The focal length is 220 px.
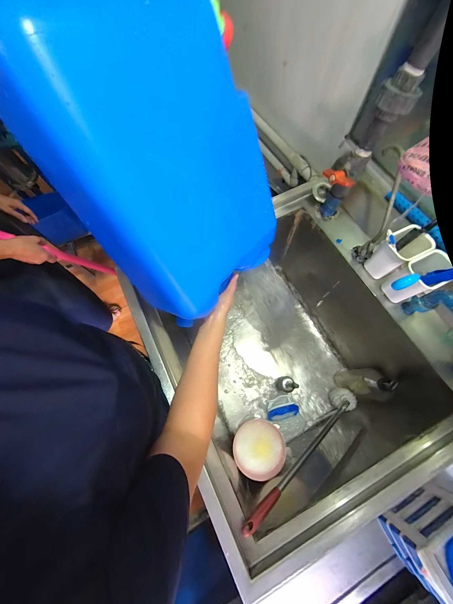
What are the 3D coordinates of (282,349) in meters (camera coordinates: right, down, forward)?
(0.229, 0.192, 0.897)

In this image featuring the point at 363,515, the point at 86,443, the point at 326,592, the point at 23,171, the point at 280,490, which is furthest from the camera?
the point at 23,171

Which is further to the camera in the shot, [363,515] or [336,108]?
[336,108]

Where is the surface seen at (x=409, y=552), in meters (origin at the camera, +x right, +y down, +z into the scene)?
(0.407, 0.557, 0.491)

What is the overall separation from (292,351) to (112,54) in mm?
892

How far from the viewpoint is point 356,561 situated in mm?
552

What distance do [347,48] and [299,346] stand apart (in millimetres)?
876

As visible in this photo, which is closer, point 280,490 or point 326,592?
point 280,490

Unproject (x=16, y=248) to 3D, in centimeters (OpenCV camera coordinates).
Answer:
(-53.6, -13.6, 56.4)

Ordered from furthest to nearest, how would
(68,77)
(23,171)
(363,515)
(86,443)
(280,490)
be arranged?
(23,171) → (280,490) → (363,515) → (68,77) → (86,443)

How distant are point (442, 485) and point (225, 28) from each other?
102.0cm

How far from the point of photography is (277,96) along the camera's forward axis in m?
0.829

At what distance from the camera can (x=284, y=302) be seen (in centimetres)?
65.4

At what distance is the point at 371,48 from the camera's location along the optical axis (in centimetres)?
48.6

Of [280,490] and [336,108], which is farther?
[336,108]

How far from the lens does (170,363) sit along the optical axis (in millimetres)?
528

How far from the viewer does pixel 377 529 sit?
0.570 meters

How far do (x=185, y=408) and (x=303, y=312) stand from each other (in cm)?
70.6

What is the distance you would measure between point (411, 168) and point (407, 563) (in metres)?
0.809

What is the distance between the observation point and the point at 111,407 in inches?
8.41

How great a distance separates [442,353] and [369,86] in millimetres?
652

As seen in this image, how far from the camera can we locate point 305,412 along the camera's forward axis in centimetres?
81.2

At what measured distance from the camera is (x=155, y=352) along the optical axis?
0.509 metres
